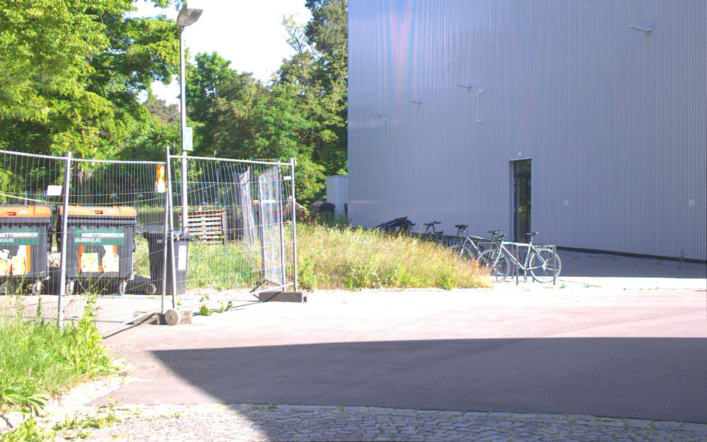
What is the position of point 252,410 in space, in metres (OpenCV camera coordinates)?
(-0.71, 1.38, 9.07)

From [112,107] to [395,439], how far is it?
166 feet

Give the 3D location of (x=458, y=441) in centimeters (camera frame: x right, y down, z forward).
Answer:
(66, 138, 780)

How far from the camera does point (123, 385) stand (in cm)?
1058

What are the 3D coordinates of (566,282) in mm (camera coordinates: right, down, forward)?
(4190, 1270, 24498)

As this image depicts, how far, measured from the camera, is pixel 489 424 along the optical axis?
838 cm

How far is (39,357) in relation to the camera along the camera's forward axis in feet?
33.0

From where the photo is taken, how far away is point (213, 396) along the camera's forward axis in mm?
9724

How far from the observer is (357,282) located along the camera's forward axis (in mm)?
22000

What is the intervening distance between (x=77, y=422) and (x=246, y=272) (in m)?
13.7

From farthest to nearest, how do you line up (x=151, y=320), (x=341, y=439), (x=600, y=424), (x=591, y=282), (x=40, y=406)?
(x=591, y=282) → (x=151, y=320) → (x=40, y=406) → (x=600, y=424) → (x=341, y=439)

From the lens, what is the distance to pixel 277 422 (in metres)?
8.41

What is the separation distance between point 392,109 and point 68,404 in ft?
182

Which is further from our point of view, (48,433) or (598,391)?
(598,391)

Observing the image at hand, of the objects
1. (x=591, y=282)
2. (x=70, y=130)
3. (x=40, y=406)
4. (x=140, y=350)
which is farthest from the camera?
(x=70, y=130)

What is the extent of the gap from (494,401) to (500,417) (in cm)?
60

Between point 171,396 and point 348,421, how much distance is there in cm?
197

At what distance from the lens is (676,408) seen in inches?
361

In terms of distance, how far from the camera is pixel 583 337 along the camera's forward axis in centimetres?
1371

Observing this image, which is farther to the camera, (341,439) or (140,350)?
(140,350)

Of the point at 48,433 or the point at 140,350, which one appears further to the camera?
the point at 140,350

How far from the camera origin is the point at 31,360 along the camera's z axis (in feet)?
32.0

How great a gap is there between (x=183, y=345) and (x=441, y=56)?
42.7m
